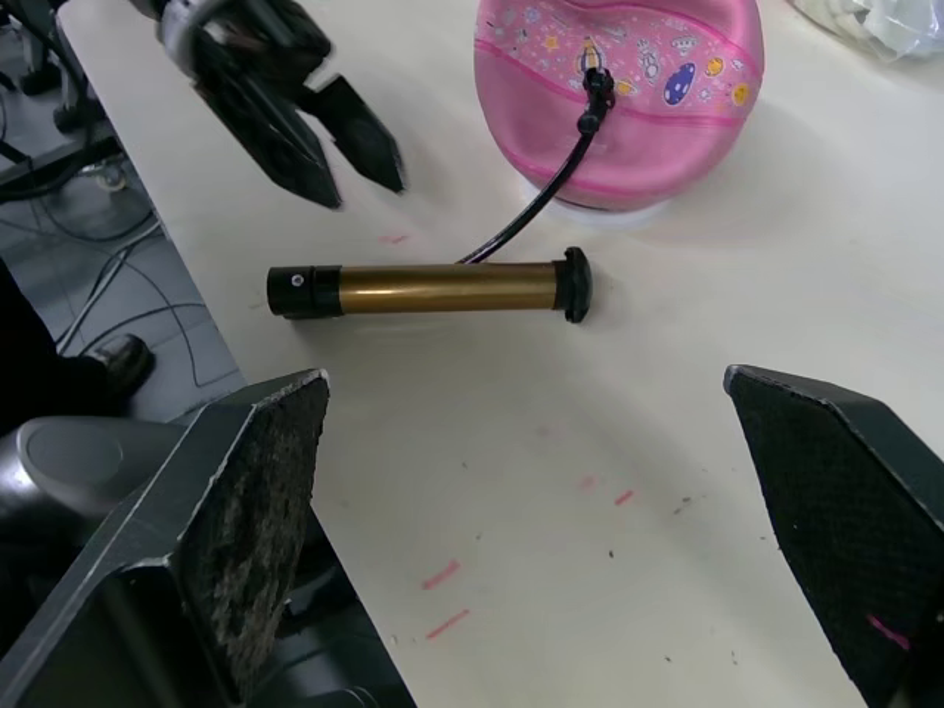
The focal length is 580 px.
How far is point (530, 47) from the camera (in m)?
0.352
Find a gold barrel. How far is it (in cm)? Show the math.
Location: (487, 286)
Opposite edges: (339, 290), (555, 285)
Apparent size = √((555 - 339)² + (290 - 285)²) = 216 px
Physical size ≈ 12.7 cm
Depth = focal length × physical size / apparent size = 580 × 12.7 / 216 = 34.1 cm
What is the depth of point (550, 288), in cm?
34.0
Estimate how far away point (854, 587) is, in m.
0.069
